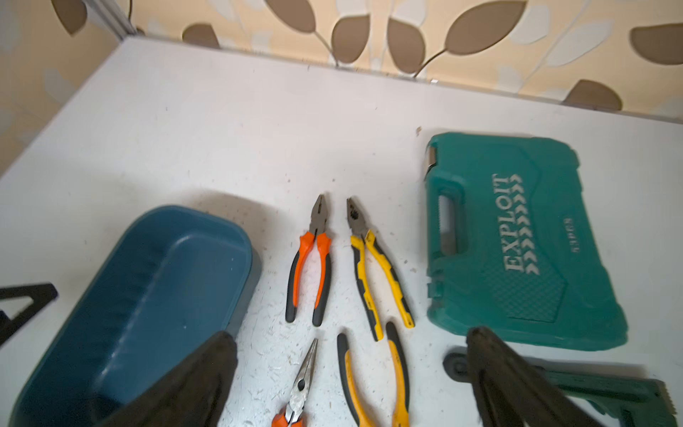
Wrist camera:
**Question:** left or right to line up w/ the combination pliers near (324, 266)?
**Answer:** Left

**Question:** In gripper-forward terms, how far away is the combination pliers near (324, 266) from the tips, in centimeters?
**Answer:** 18.6 centimetres

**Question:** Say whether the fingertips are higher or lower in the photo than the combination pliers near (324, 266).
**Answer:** Lower

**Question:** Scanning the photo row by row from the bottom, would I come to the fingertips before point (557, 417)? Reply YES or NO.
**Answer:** NO

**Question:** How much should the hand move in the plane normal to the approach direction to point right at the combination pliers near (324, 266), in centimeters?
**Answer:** 3.5 centimetres left / 11.3 centimetres down

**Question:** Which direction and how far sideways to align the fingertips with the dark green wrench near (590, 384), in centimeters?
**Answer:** 26.1 centimetres right

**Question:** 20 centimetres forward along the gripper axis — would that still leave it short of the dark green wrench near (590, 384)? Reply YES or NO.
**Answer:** NO

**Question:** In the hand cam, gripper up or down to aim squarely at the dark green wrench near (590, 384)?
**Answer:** Down

